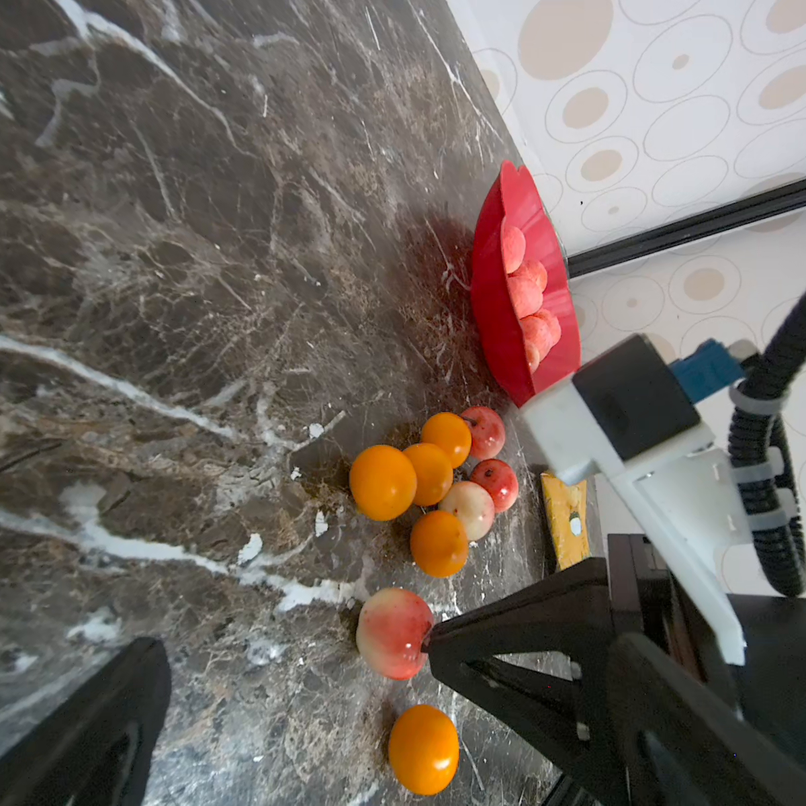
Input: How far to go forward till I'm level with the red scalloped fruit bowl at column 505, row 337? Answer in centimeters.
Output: 27.2
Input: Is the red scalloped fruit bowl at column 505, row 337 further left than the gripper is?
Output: No
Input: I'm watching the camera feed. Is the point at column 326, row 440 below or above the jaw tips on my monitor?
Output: Above
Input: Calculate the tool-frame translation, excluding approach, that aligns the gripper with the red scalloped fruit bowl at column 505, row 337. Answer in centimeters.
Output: right: 9.4, down: 2.9
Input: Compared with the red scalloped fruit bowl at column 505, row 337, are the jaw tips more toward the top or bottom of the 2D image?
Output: Bottom
